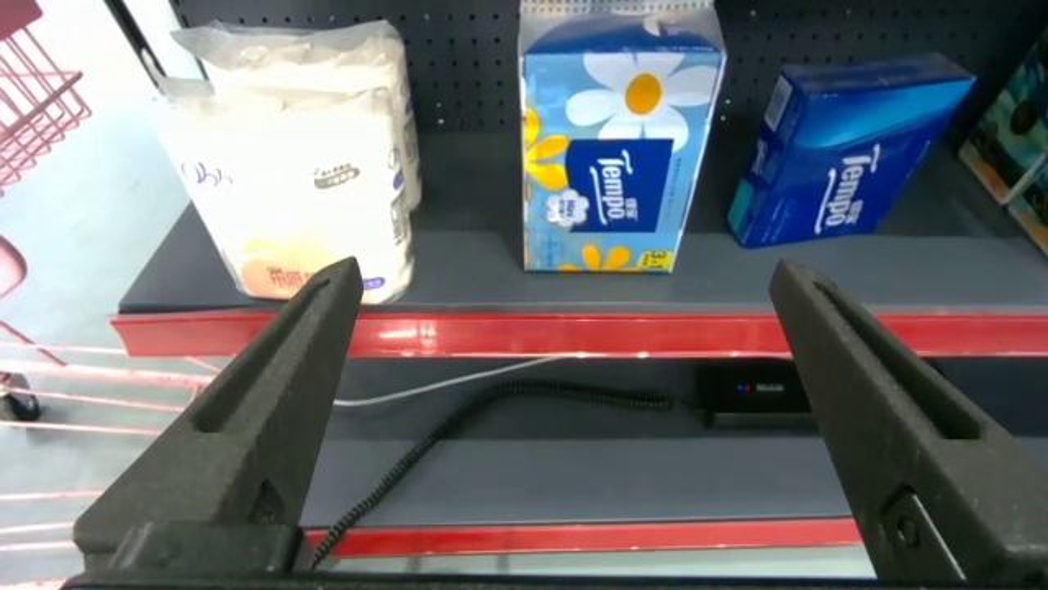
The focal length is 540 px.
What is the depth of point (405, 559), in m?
0.723
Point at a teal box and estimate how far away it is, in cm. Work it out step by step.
Pixel: (619, 71)
Edge pixels: (522, 140), (706, 137)
Apparent size = sqrt((706 - 522)^2 + (140 - 137)^2) = 184 px
True size ≈ 13.1 cm
Distance from the camera = focal length * true size / apparent size = 540 * 13.1 / 184 = 38.4 cm
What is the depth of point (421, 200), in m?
0.556
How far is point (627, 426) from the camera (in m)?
0.817
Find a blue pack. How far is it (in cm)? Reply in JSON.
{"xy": [857, 117], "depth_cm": 42.2}
